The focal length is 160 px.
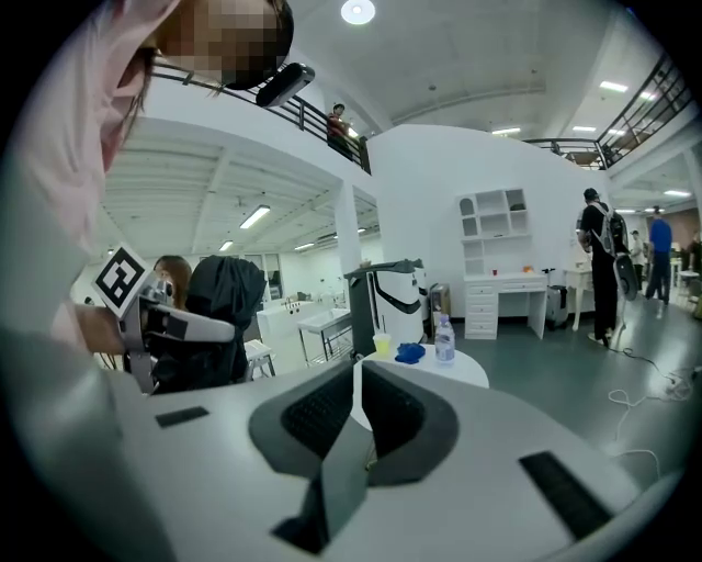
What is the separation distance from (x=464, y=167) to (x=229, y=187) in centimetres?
357.3

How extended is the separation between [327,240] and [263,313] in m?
3.13

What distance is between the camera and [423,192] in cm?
236.4

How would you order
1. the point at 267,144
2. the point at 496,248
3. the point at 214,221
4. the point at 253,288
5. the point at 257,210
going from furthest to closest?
the point at 214,221, the point at 257,210, the point at 496,248, the point at 267,144, the point at 253,288

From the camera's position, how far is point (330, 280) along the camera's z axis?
19.857ft

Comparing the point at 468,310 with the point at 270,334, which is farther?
the point at 270,334

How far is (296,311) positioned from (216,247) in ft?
11.29

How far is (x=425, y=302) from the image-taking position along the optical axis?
83.33 inches

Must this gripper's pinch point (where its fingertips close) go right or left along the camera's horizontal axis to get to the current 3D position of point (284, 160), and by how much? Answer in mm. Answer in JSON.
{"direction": "left", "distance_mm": 789}

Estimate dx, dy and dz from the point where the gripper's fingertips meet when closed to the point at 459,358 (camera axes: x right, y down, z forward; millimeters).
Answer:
(408, 255, 438)

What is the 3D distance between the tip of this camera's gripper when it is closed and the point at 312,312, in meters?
4.57

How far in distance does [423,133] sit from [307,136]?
1972 mm

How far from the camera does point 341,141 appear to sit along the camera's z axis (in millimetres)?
2419

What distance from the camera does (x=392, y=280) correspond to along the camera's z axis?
4.763 ft

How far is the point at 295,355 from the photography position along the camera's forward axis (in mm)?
2631

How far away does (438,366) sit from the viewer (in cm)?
53.5

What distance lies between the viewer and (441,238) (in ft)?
7.61

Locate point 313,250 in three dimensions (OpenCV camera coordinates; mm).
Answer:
(-1673, -1110, 6298)

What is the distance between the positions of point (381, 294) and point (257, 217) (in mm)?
2663

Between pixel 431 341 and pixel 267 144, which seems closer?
pixel 267 144

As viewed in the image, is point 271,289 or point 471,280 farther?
point 271,289

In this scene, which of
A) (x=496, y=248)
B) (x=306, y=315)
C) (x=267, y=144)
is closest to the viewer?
(x=267, y=144)

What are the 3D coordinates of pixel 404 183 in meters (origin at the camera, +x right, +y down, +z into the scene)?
(0.824, -1.627, 2.532)

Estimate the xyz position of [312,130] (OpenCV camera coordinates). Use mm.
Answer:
(-655, -2229, 1927)

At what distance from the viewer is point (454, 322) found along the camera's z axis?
2.33 metres

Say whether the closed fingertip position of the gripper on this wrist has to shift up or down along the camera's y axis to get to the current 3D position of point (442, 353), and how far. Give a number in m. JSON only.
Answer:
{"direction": "down", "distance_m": 0.209}

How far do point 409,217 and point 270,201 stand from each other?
259.6 centimetres
